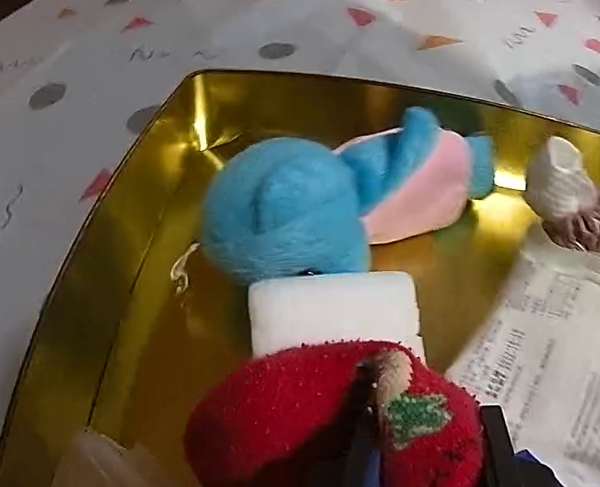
nearer item, the gold tray at x=60, y=295 vs the worktop at x=288, y=7: the gold tray
d(point x=394, y=364, the gold tray at x=60, y=295): 4.6 in
camera-nearest of point x=369, y=61 and point x=280, y=402: point x=280, y=402
distance camera to point x=498, y=368: 6.4 in
distance camera to point x=536, y=341: 6.5 in
point x=394, y=364 camera depth: 4.3 in
farthest of point x=367, y=169 and point x=405, y=255: point x=405, y=255
